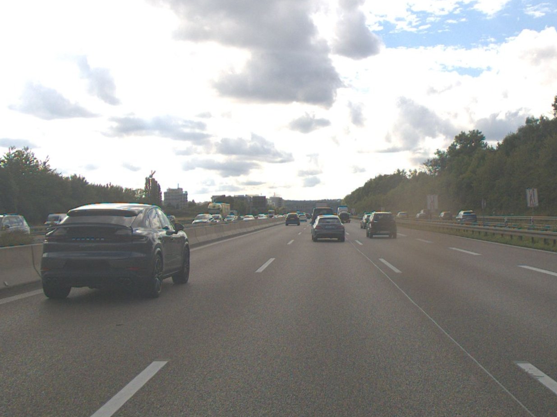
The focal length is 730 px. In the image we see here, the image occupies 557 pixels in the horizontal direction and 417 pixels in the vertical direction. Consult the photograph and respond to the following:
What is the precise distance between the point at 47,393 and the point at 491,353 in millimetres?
4376

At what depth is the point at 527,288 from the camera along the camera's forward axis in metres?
13.9

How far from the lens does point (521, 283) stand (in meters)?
14.9

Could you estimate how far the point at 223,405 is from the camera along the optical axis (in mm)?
5961

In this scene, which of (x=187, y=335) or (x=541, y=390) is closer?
(x=541, y=390)

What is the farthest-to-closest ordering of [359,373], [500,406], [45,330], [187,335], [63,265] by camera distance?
[63,265], [45,330], [187,335], [359,373], [500,406]

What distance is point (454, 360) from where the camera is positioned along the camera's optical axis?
7.39m

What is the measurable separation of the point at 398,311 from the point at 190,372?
475 centimetres

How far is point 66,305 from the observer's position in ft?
40.9

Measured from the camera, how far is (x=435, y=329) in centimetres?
924

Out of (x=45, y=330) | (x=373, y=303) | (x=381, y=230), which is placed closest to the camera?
(x=45, y=330)

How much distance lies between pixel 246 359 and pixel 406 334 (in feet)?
7.57

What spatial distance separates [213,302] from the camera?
1243 centimetres

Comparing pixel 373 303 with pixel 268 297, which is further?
pixel 268 297

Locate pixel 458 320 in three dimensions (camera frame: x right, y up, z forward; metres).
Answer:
(2.50, -1.49, 9.97)

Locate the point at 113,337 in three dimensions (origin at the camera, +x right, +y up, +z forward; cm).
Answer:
(-198, -149, 899)

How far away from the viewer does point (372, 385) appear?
630 cm

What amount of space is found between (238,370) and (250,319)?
3358mm

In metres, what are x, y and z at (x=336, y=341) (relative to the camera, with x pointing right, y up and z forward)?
(0.68, -1.48, 8.50)

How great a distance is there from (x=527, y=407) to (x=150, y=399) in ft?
9.86

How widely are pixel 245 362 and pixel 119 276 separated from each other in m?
4.21

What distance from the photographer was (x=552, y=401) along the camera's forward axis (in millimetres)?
5689

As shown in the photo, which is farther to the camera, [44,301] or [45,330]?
[44,301]
